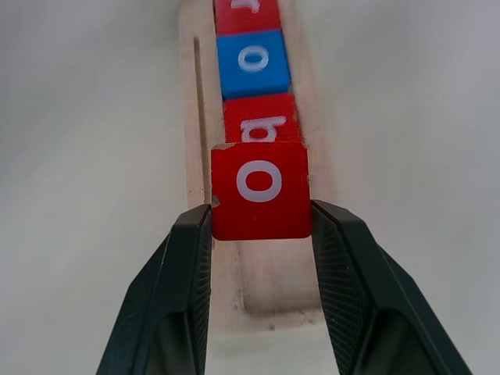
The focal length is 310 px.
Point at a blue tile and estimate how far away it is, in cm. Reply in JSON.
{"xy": [252, 58], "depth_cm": 13.7}
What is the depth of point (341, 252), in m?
0.07
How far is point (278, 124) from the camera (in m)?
0.13
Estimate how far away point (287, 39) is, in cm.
15.6
